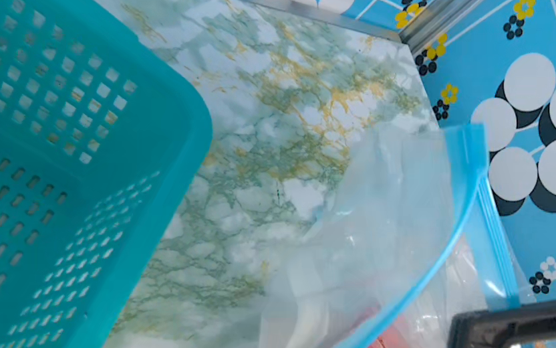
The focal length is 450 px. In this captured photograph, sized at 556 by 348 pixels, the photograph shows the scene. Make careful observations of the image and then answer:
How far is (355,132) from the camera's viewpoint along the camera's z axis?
552 mm

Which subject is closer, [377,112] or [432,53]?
[377,112]

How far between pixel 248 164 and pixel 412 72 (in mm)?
372

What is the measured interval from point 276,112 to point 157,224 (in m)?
0.258

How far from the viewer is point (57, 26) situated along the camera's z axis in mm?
288

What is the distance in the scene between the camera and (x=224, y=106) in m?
0.454

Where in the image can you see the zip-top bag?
(369, 231)

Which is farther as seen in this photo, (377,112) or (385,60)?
(385,60)

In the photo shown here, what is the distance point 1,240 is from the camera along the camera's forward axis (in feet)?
1.024

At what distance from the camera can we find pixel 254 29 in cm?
52.3

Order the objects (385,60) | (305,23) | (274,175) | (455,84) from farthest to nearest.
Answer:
(455,84) → (385,60) → (305,23) → (274,175)

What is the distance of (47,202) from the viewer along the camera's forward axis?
1.101 feet

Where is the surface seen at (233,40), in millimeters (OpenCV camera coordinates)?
(-39, -127, 497)

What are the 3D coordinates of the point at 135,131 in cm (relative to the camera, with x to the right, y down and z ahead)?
(-8.7, -2.4, 31.6)

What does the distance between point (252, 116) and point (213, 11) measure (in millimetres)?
110

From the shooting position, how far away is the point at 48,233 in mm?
326

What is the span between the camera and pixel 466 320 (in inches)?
4.96

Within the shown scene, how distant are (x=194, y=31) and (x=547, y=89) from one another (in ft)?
1.574
